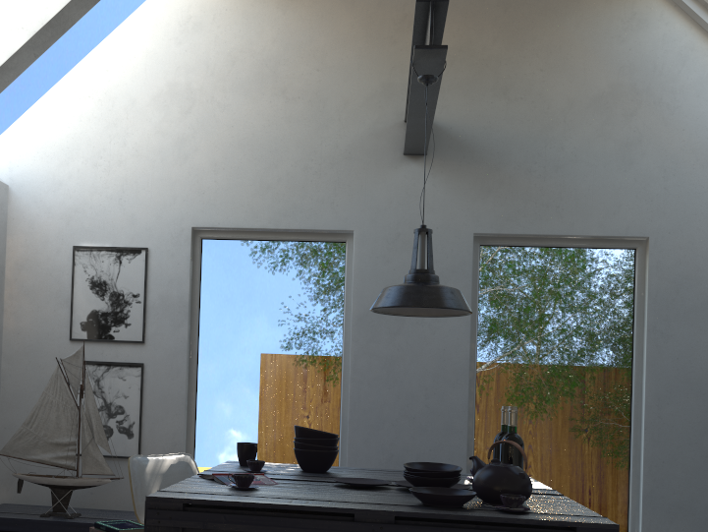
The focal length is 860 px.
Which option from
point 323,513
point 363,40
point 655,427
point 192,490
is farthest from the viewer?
point 363,40

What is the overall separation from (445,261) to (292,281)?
0.92 m

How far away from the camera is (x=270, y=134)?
17.3 feet

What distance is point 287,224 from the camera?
17.0 ft

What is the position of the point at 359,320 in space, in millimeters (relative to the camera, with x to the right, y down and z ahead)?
(33, 321, 5099)

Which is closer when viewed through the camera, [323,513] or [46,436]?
[323,513]

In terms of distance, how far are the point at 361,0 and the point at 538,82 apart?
114cm

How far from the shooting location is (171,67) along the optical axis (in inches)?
211

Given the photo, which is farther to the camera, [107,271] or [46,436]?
[107,271]

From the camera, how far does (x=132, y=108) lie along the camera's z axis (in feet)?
17.5

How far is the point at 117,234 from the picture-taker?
5.22 meters

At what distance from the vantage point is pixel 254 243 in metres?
5.28

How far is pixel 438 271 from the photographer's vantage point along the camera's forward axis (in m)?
5.12

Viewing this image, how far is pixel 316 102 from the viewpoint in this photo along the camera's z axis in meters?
5.30

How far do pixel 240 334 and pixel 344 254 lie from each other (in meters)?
0.80

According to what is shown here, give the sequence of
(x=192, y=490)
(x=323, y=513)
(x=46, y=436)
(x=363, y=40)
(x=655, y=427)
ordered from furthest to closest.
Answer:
(x=363, y=40)
(x=655, y=427)
(x=46, y=436)
(x=192, y=490)
(x=323, y=513)

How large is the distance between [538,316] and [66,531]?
9.69ft

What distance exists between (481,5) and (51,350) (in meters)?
3.30

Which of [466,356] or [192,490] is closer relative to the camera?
[192,490]

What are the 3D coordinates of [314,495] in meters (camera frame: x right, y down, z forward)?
(-0.14, 0.81, 3.00)

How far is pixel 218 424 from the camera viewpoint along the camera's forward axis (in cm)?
512

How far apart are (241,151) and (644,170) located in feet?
7.66

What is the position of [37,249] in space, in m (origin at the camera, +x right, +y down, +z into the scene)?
(-1.95, -0.11, 5.22)
